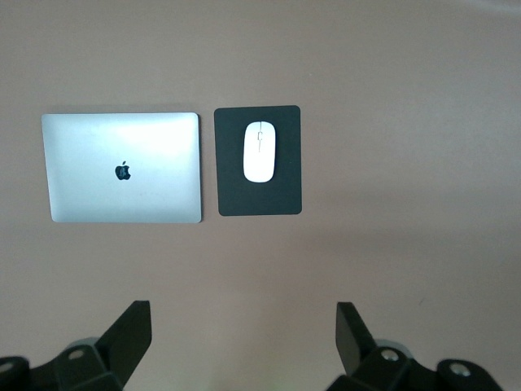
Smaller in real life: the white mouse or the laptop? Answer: The white mouse.
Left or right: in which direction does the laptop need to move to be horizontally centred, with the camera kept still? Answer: Right.
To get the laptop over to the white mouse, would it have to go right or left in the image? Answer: Right.
